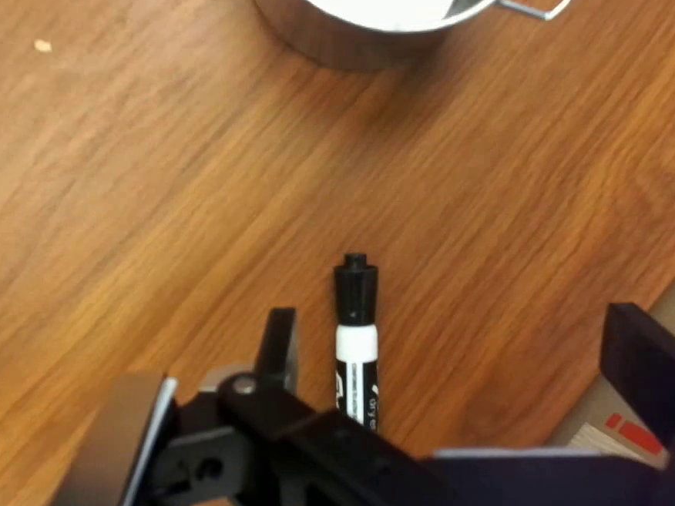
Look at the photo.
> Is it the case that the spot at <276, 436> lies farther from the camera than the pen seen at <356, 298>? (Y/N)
N
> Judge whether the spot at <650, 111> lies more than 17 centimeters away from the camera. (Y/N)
Y
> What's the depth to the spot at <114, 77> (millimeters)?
216 millimeters
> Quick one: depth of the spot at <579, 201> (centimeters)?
24.7 centimeters
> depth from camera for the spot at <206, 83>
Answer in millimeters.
221 millimeters
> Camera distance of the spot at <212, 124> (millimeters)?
222 millimeters
